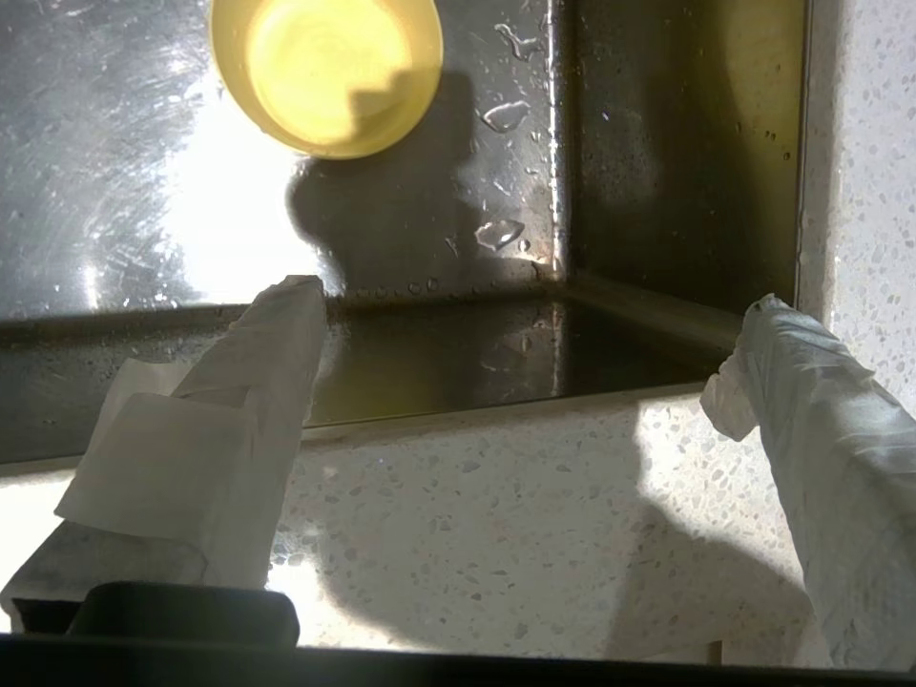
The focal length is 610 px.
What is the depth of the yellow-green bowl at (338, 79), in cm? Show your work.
Physical span ≈ 12.5 cm
Edges: (221, 79), (439, 79)
Apparent span = 439 - 221 = 218 px
Depth = focal length * physical span / apparent span = 610 * 12.5 / 218 = 35.0 cm
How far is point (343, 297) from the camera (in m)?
0.388
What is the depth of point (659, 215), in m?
0.313
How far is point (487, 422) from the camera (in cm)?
19.9
